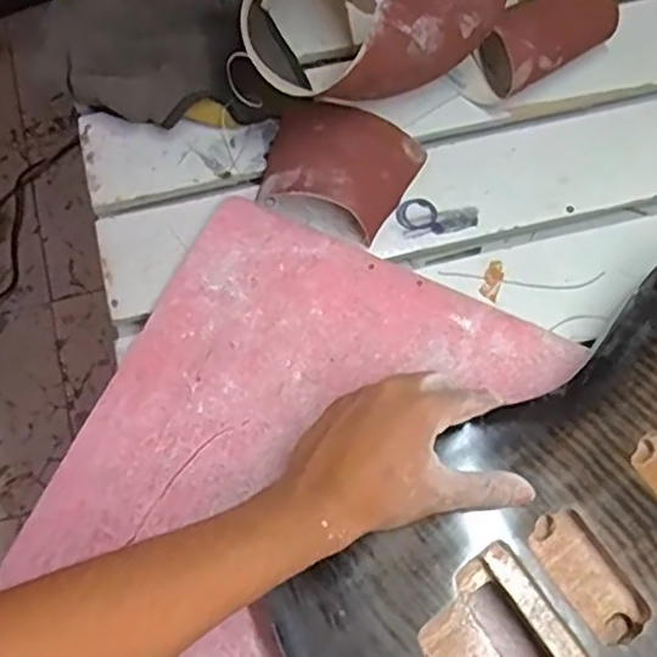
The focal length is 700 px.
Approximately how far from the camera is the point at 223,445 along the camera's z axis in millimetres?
499

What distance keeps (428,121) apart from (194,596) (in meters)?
0.434

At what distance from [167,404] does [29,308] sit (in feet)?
3.373

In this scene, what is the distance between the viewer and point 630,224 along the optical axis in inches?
22.42

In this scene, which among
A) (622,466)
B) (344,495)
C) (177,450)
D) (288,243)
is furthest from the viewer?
(288,243)

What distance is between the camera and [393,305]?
532 millimetres

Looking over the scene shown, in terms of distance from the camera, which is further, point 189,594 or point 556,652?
point 556,652

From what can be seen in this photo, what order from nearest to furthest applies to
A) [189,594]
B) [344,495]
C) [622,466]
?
[189,594]
[344,495]
[622,466]

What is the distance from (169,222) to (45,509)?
23.7cm

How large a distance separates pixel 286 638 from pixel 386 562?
0.250 ft

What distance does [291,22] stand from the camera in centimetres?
62.0

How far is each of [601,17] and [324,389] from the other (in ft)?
1.267

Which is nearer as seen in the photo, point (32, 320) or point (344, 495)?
point (344, 495)

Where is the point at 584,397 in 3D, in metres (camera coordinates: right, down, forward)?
(0.172, 0.046, 0.470)

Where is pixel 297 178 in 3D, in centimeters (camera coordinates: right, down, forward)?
(-2.4, -11.5, 53.5)

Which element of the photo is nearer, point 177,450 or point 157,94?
point 177,450

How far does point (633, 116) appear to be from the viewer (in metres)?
0.609

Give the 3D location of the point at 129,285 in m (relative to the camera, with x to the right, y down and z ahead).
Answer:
(-0.156, -0.034, 0.546)

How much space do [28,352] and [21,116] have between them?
1.796 feet

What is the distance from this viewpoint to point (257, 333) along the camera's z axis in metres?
0.524

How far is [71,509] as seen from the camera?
0.486 metres

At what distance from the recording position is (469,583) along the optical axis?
0.440 metres

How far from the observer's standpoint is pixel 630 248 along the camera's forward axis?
56.3 centimetres
